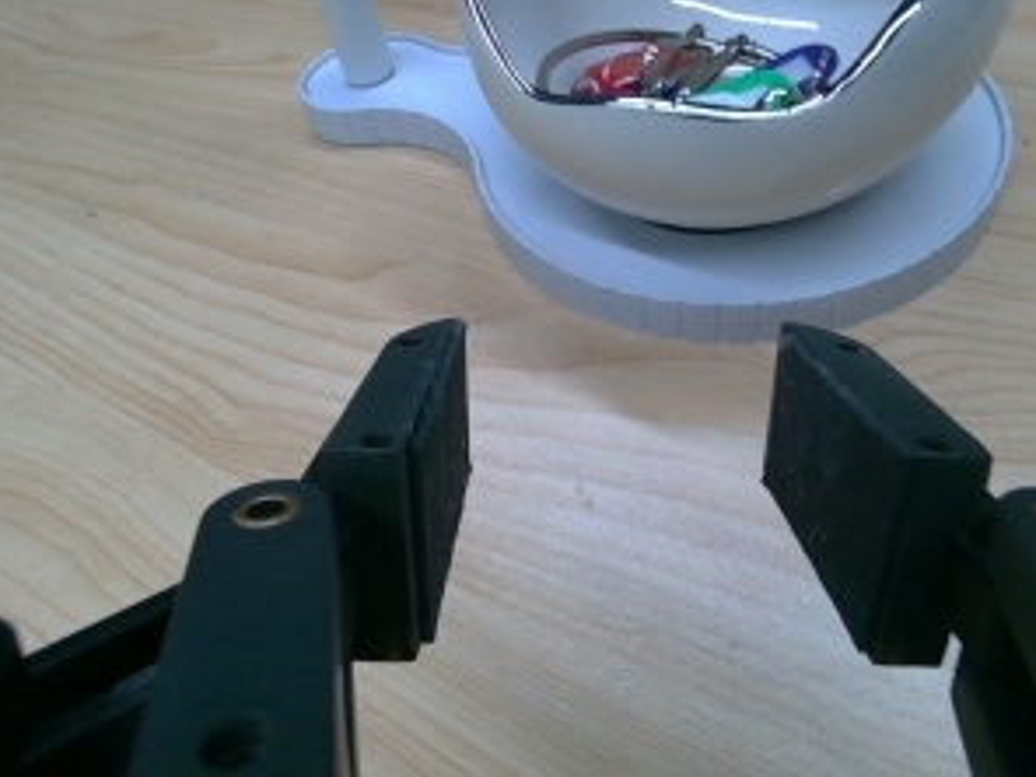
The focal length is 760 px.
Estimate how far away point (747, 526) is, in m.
0.174
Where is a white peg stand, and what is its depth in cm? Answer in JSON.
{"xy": [824, 267], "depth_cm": 20.1}
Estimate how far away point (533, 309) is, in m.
0.226
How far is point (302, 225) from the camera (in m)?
0.268
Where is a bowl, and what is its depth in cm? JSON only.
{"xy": [789, 113], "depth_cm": 15.4}
